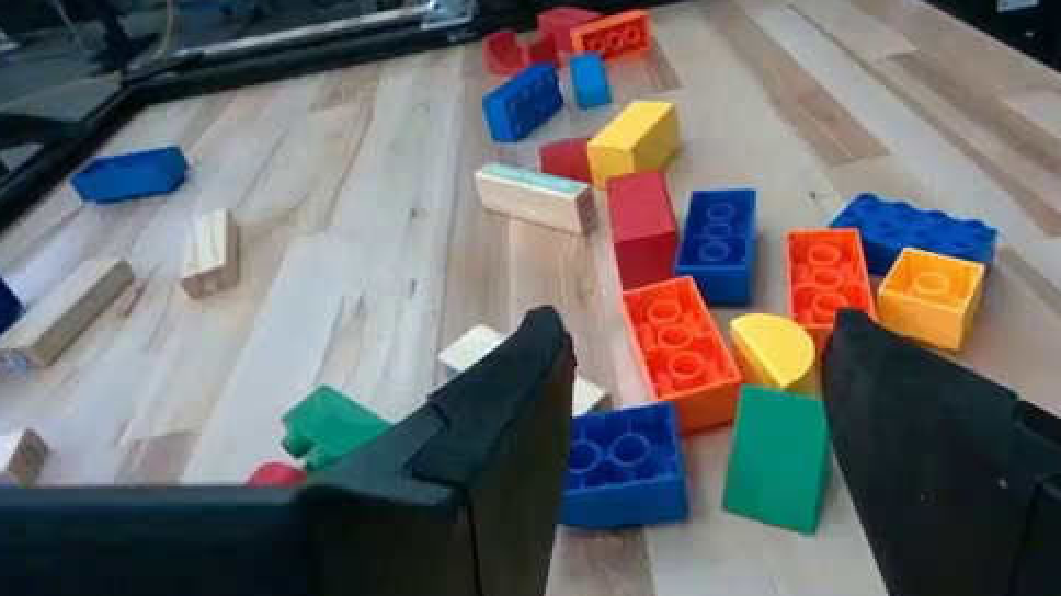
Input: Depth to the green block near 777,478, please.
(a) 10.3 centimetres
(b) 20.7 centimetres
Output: b
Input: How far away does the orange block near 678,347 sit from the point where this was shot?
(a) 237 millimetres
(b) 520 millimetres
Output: a
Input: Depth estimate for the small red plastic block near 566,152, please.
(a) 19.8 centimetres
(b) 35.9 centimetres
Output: b
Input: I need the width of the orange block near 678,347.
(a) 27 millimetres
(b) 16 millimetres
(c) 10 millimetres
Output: a
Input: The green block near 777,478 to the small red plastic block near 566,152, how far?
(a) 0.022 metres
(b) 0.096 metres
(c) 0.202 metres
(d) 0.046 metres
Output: c
